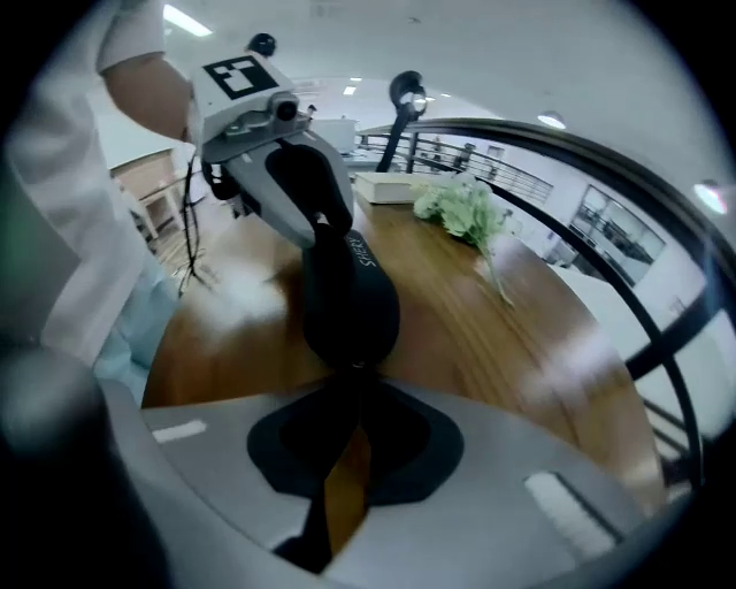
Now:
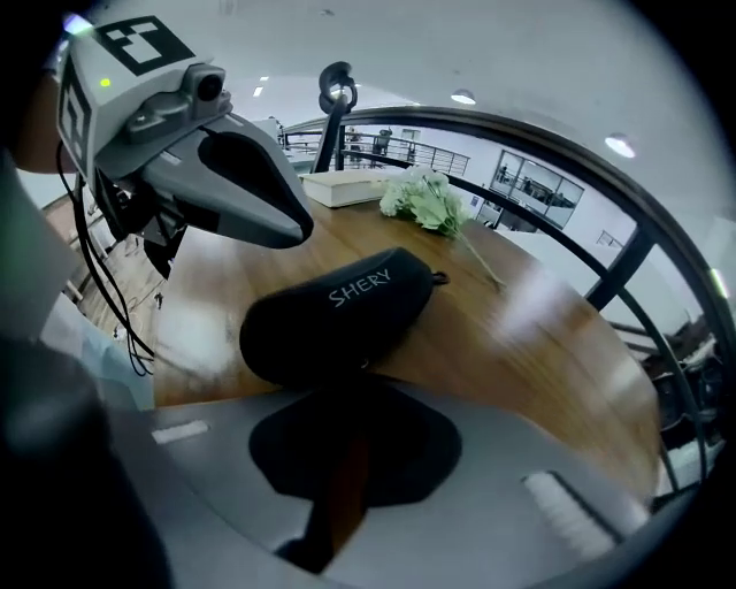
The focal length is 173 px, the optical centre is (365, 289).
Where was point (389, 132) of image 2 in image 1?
[472, 146]
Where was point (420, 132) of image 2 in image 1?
[504, 151]
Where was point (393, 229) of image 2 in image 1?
[418, 231]
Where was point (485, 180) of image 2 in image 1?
[566, 214]
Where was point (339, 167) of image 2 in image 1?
[408, 172]
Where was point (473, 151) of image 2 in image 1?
[556, 178]
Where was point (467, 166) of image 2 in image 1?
[549, 195]
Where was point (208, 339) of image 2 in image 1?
[233, 272]
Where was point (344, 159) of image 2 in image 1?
[413, 165]
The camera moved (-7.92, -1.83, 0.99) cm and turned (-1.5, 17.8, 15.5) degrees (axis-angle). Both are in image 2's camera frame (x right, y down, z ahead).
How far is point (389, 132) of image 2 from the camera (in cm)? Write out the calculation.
In image 1: (472, 146)
Lens distortion: too large to triangulate
Estimated depth ~ 374.2 cm
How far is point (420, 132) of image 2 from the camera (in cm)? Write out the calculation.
In image 1: (504, 151)
Lens distortion: too large to triangulate
Estimated depth ~ 396.3 cm
